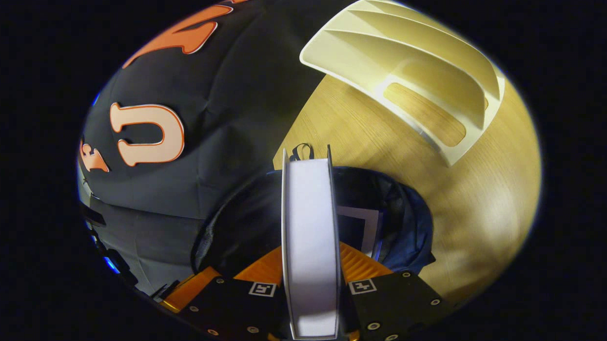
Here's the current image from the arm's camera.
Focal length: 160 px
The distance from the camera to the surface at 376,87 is 0.249 m.
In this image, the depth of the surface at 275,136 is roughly 0.598 m.
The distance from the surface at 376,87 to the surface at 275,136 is 0.434 m.
